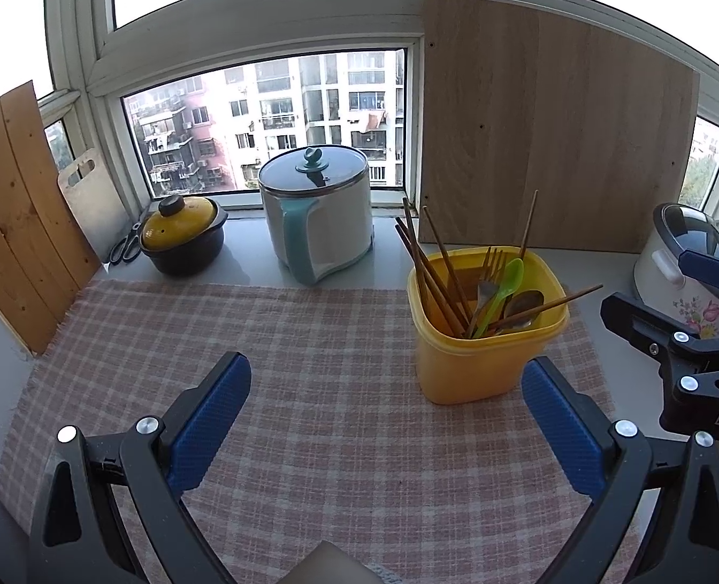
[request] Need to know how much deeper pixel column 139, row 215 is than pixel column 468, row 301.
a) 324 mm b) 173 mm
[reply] a
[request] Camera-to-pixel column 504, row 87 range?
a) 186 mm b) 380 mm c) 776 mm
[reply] b
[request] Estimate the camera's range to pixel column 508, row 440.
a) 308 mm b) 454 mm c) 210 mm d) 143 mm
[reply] a
